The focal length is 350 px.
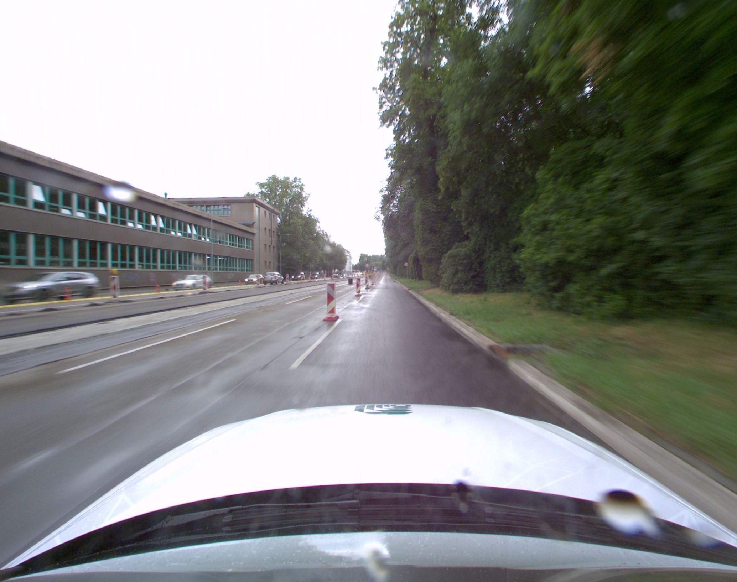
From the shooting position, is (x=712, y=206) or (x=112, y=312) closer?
(x=712, y=206)

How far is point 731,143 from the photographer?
12.5ft

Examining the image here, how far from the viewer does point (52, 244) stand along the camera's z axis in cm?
3017

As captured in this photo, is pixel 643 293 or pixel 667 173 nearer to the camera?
pixel 667 173

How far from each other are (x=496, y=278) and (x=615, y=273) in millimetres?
9630

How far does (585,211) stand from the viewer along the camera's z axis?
9.34m

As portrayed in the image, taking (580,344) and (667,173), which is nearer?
(580,344)

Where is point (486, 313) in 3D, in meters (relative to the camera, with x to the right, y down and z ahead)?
(3.57, 0.66, 10.34)

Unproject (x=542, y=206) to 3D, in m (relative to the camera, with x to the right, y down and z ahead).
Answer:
(5.29, -2.54, 10.20)

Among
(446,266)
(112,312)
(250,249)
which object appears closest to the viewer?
(112,312)

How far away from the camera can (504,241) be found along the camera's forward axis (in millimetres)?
17346

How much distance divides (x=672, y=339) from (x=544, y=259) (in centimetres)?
432

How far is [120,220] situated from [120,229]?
102cm

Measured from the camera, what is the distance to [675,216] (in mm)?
6326

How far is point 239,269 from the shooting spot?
2495 inches

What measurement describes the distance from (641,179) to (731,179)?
287 cm

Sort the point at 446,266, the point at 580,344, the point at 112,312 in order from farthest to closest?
the point at 446,266, the point at 112,312, the point at 580,344

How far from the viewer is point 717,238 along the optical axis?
18.7 feet

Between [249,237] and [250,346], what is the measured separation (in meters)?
64.8

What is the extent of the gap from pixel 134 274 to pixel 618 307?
138ft

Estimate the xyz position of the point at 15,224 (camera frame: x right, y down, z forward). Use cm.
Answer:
(-2514, -475, 2521)

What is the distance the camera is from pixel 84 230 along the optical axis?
3079 centimetres

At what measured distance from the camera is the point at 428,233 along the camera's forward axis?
25.4m
